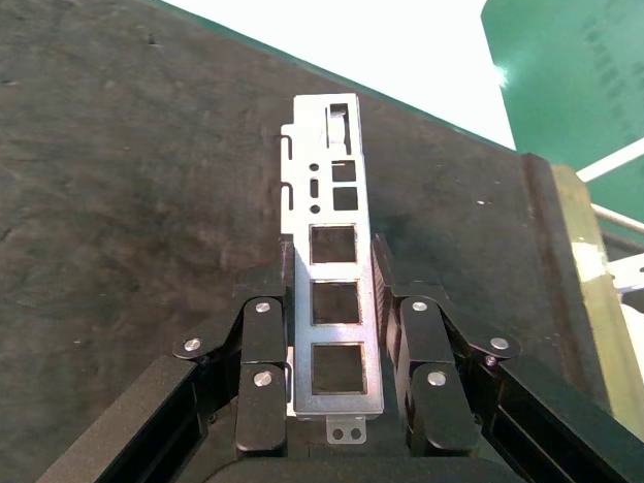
d_depth(the spot at (19, 442), the spot at (562, 406)) - 42 millimeters
depth at the spot at (549, 350) - 263 millimeters
estimated depth of the spot at (532, 170) - 334 millimeters
measured depth of the spot at (131, 207) - 178 millimeters
the spot at (117, 178) distance from lens - 180 millimeters
the spot at (163, 257) depth - 176 millimeters
